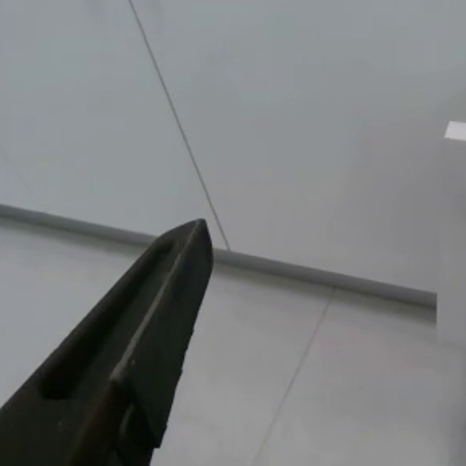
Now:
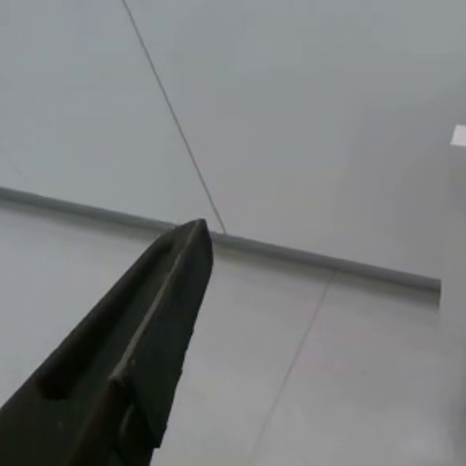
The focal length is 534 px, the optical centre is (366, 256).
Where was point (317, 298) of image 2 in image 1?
[318, 315]
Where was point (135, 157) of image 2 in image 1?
[142, 175]
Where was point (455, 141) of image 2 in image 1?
[448, 135]
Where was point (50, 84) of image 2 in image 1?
[63, 104]
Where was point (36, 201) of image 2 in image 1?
[42, 221]
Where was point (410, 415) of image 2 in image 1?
[409, 429]
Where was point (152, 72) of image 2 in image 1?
[162, 90]
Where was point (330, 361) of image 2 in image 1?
[330, 376]
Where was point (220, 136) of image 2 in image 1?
[226, 153]
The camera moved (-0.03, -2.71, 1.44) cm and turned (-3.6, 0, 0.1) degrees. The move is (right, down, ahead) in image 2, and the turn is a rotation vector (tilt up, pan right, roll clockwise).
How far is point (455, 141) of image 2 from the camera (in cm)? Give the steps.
Same point in image 1: (448, 135)
Lens distortion: small
With the camera's turn undone = (448, 135) rotated by (3.6, 0, -0.1) degrees = (449, 99)
Parallax in y = 99 - 141 = -42 px
Pixels from centre = 99 - 256 = -157 px
Depth = (focal length × move down - pixels from centre × move ahead) / parallax = (534 × (-2.71) - (-157) × 1.44) / (-42) = (-1447.14 - (-226.08)) / (-42) = -1221.06 / (-42) = 29.1 cm
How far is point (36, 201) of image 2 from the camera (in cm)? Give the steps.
Same point in image 1: (42, 221)
Lens distortion: small
With the camera's turn undone = (42, 221) rotated by (3.6, 0, -0.1) degrees = (40, 188)
Parallax in y = 188 - 201 = -13 px
Pixels from centre = 188 - 256 = -68 px
Depth = (focal length × move down - pixels from centre × move ahead) / parallax = (534 × (-2.71) - (-68) × 1.44) / (-13) = (-1447.14 - (-97.92)) / (-13) = -1349.22 / (-13) = 103.8 cm
